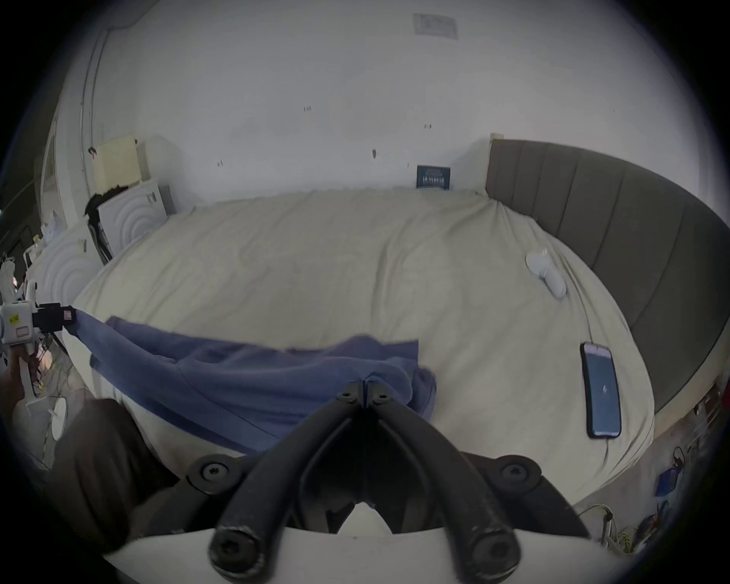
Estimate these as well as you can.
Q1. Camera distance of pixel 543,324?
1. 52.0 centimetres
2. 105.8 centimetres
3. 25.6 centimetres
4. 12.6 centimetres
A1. 3. 25.6 centimetres

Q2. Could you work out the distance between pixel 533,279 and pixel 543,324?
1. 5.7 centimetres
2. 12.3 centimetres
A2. 2. 12.3 centimetres

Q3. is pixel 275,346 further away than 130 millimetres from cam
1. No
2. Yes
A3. 2. Yes

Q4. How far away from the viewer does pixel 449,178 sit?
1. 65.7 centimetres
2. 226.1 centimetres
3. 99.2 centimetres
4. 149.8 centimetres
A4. 3. 99.2 centimetres

